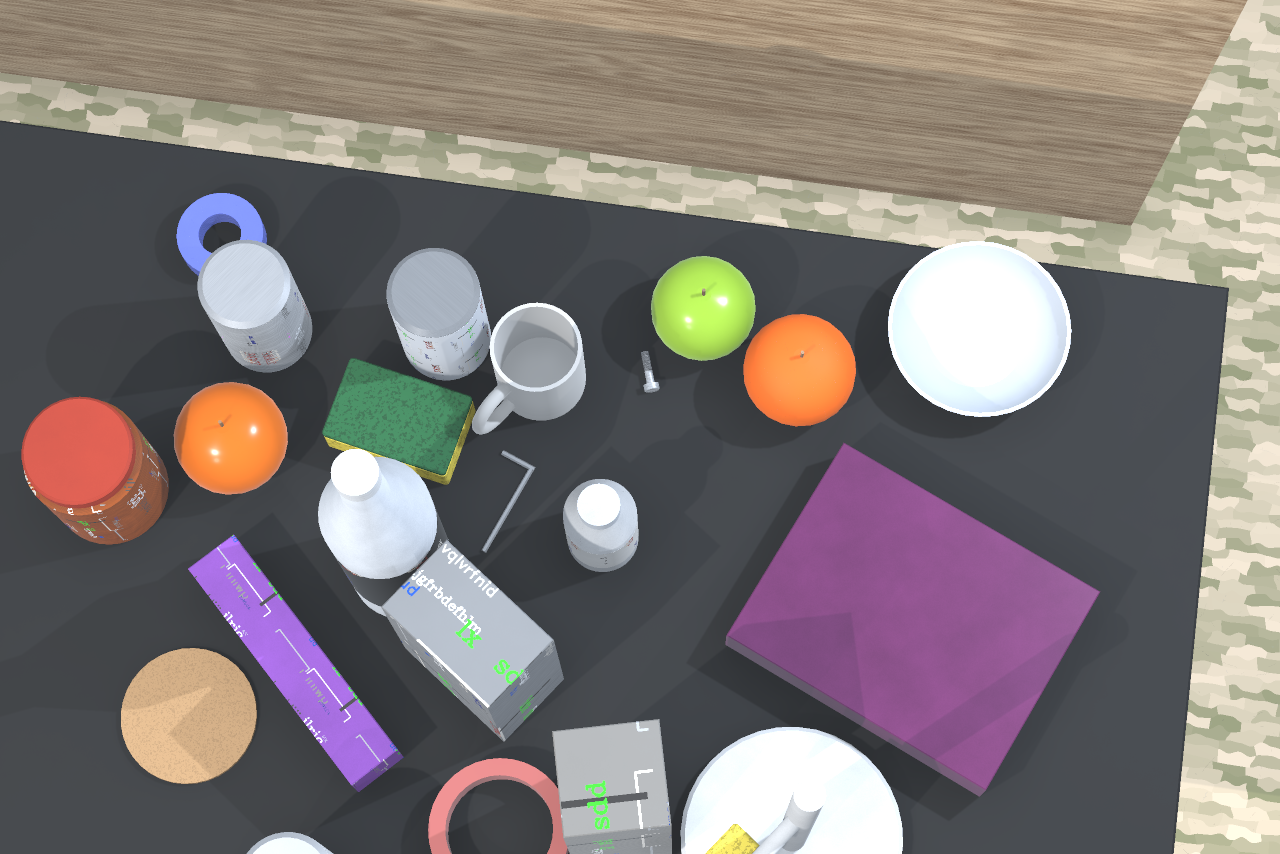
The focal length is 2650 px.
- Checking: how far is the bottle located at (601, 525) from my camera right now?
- 6.0 feet
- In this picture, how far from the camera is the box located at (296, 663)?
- 6.2 feet
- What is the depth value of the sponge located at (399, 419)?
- 6.3 feet
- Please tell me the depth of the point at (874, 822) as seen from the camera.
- 6.2 feet
